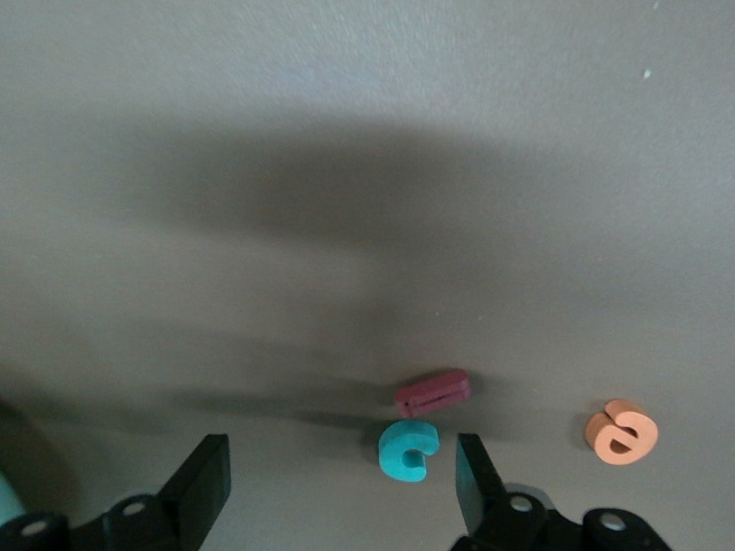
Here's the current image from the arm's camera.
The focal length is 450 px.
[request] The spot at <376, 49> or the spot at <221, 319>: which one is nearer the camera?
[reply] The spot at <376, 49>.
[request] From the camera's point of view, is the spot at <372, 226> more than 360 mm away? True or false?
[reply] False.
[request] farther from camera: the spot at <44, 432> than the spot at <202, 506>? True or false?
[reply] True.
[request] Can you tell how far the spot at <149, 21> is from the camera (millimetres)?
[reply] 122 mm.
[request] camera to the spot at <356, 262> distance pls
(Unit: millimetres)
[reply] 150 mm.
